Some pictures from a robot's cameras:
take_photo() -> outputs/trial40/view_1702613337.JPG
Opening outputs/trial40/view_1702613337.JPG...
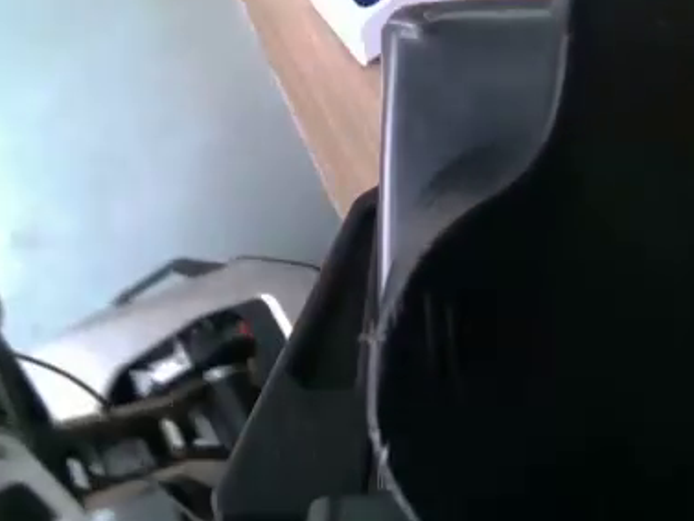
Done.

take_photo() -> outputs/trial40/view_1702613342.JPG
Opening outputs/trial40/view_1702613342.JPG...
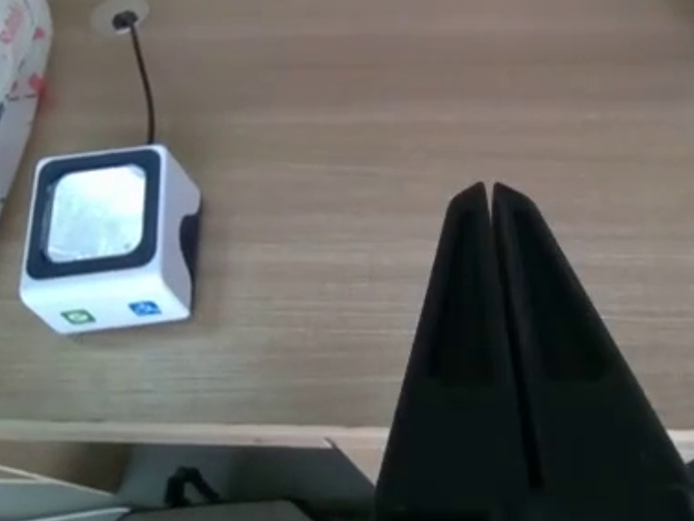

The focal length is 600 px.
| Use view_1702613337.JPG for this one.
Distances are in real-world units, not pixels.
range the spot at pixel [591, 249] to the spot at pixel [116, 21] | 169cm |
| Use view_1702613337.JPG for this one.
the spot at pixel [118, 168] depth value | 138cm |
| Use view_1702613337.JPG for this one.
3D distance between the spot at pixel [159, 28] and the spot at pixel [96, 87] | 20cm |
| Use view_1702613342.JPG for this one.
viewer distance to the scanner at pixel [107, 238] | 41cm |
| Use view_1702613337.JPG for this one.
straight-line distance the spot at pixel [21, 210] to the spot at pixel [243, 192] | 51cm |
